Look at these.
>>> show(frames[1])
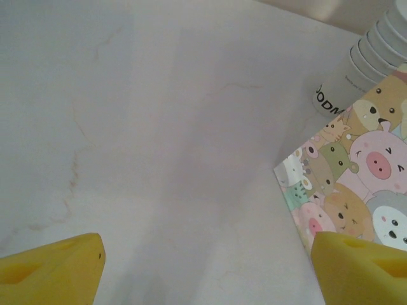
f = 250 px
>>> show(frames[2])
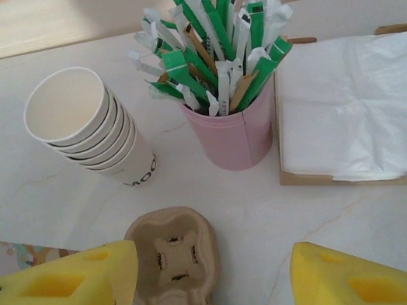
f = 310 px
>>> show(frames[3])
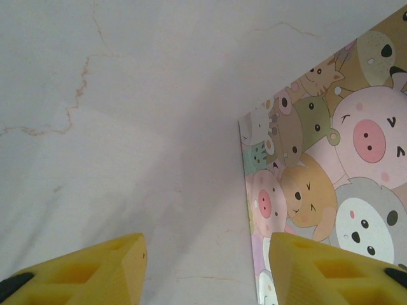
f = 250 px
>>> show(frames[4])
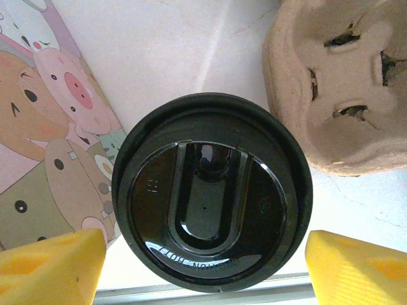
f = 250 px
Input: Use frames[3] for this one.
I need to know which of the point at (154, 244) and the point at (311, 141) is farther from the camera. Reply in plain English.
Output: the point at (154, 244)
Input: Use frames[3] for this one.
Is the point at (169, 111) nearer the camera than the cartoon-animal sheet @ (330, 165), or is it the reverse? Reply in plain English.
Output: I'd say the cartoon-animal sheet @ (330, 165).
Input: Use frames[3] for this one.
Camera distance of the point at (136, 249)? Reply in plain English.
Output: Roughly 83 mm from the viewpoint.
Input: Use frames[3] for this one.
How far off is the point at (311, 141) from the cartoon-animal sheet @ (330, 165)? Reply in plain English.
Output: Somewhere around 24 mm.
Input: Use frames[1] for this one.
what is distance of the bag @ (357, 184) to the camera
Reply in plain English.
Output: 255 mm or so.
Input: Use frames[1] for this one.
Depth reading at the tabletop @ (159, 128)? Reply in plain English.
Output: I'd estimate 364 mm.
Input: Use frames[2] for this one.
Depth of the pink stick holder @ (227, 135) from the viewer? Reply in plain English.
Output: It's about 335 mm away.
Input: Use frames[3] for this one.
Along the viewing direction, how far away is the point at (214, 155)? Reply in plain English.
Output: The camera is 286 mm from the point at (214, 155).
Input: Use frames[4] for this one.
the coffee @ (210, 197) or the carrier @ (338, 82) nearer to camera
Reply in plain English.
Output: That's the coffee.
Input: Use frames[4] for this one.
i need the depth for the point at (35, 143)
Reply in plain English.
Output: Roughly 119 mm from the viewpoint.
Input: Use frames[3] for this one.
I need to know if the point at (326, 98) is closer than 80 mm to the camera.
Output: no
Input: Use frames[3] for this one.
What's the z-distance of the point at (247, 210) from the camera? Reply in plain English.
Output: Close to 288 mm.
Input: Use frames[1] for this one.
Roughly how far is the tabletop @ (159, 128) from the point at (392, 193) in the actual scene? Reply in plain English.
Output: Estimated: 283 mm.
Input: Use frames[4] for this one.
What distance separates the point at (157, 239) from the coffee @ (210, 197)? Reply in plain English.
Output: About 29 mm.
